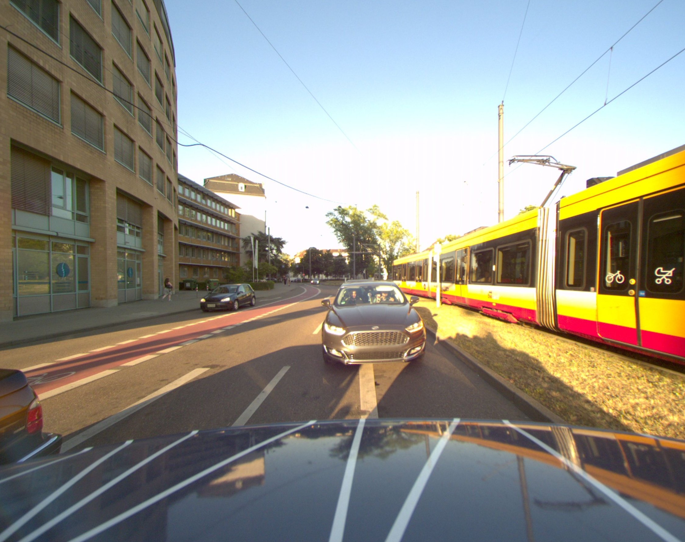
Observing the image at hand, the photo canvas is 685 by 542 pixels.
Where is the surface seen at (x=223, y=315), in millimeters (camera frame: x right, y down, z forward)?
(-5846, 2244, 14360)

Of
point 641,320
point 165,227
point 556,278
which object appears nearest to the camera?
point 641,320

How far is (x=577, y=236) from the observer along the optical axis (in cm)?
536

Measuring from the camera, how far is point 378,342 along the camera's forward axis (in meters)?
4.15

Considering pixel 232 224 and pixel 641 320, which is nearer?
pixel 641 320

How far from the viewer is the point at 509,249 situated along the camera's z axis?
8006mm

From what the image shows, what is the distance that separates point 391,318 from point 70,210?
19.4 meters

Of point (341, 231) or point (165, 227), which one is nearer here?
point (165, 227)

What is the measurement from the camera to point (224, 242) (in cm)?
5577

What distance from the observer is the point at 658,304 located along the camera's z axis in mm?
3728

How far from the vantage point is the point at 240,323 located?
11327 millimetres

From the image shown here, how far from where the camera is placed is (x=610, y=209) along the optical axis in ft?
15.1

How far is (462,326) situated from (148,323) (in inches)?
500

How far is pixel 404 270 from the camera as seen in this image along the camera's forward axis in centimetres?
2424

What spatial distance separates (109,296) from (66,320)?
13.9ft

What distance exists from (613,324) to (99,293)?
68.5 ft

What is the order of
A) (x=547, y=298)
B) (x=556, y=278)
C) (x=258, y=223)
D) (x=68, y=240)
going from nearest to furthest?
(x=556, y=278), (x=547, y=298), (x=68, y=240), (x=258, y=223)

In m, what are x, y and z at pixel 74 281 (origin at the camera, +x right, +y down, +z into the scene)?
(-13.12, 0.53, 14.84)

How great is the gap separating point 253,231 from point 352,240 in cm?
2331

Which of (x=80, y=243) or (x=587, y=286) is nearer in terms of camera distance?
(x=587, y=286)

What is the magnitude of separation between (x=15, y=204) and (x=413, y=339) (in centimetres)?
1642

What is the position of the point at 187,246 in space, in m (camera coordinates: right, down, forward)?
(-23.22, -3.70, 44.59)

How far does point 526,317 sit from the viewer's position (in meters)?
6.98
